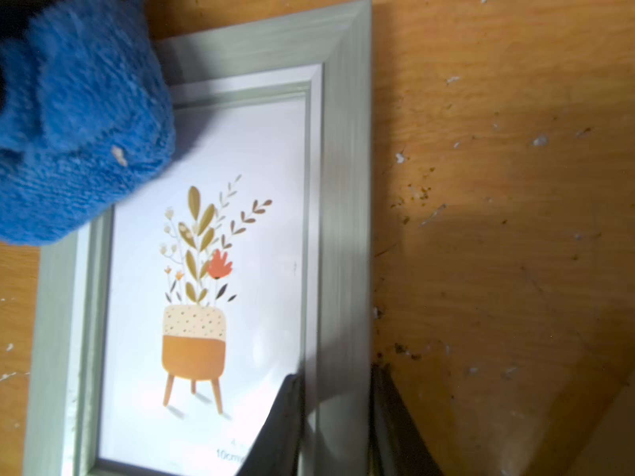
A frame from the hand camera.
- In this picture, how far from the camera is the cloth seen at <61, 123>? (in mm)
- Close to 79mm.
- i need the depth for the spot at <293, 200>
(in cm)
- Somewhere near 10.2cm.
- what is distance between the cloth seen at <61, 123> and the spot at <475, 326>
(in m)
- About 0.142m, straight-line.
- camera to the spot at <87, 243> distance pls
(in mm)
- I'd say 119mm.
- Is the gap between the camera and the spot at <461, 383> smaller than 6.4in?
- Yes
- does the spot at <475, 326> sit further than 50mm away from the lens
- Yes
